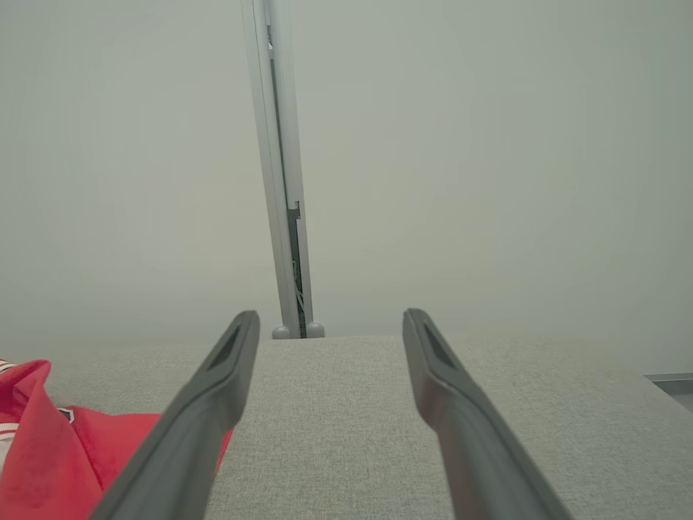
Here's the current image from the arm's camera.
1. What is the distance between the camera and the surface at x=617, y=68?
24.8 inches.
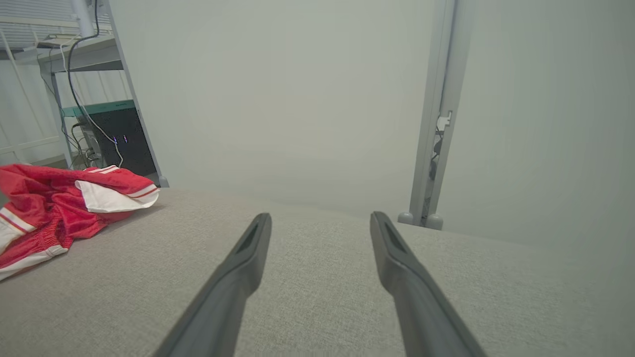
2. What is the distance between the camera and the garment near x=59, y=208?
14.2 inches.
